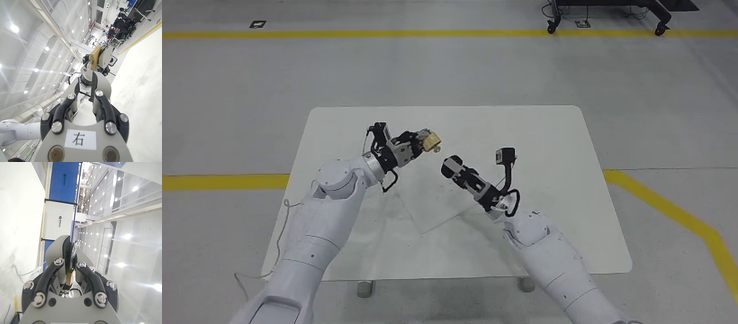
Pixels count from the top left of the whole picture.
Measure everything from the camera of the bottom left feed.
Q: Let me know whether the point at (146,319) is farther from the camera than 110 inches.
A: yep
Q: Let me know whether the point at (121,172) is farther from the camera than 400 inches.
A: nope
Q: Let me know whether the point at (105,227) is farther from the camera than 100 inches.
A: yep
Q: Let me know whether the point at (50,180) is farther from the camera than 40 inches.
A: yep
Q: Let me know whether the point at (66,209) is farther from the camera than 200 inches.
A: nope
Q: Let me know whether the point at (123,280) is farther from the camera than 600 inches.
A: nope
